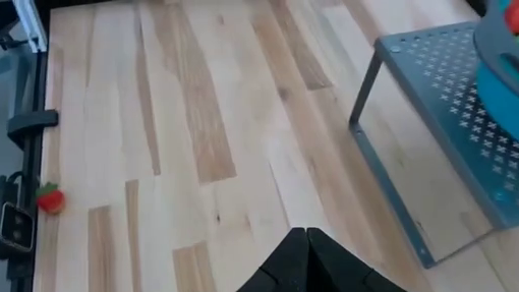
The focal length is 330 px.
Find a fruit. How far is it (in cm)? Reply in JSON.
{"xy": [49, 199], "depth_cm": 36.7}
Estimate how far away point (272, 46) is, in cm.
52.9
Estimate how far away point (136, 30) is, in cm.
53.9
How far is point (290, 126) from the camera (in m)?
0.450
